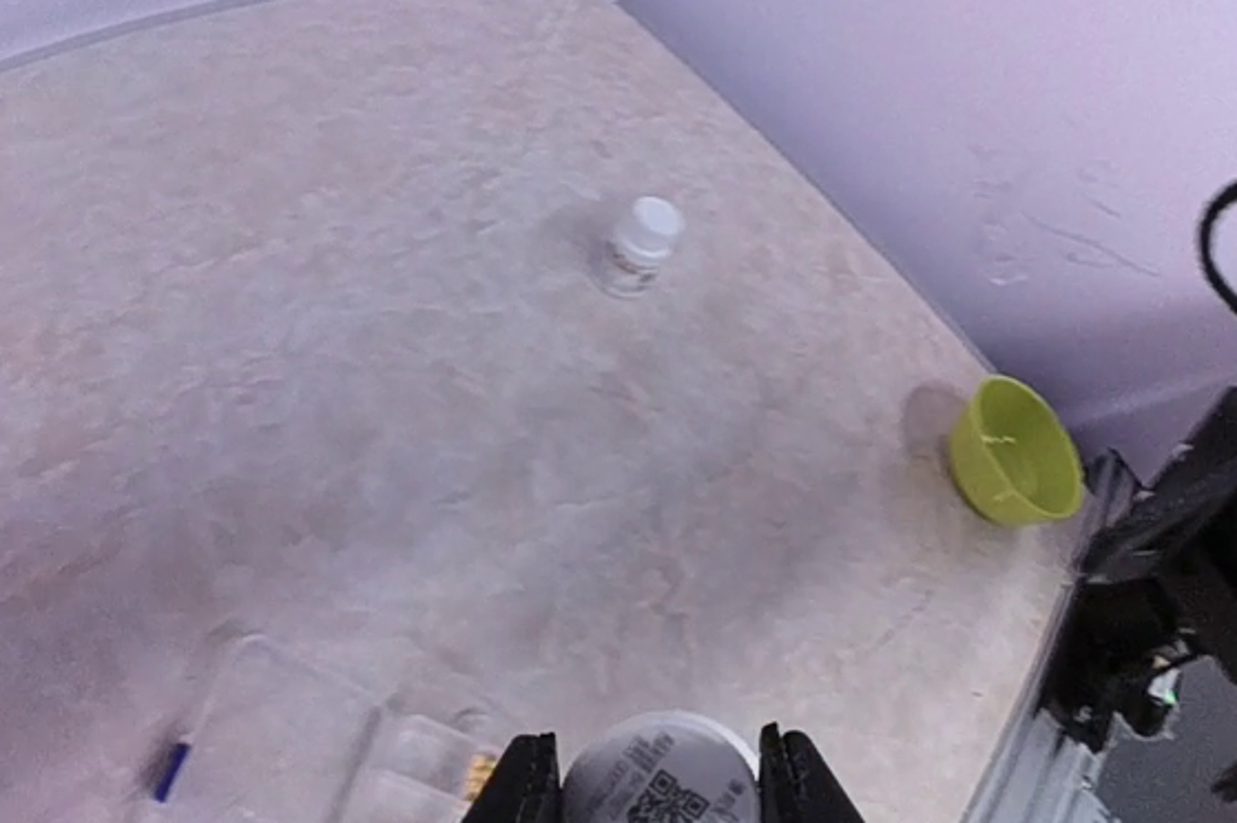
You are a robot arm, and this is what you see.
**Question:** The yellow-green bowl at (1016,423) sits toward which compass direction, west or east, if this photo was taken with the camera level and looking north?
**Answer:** East.

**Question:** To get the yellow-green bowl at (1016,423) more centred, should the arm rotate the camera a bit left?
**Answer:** No.

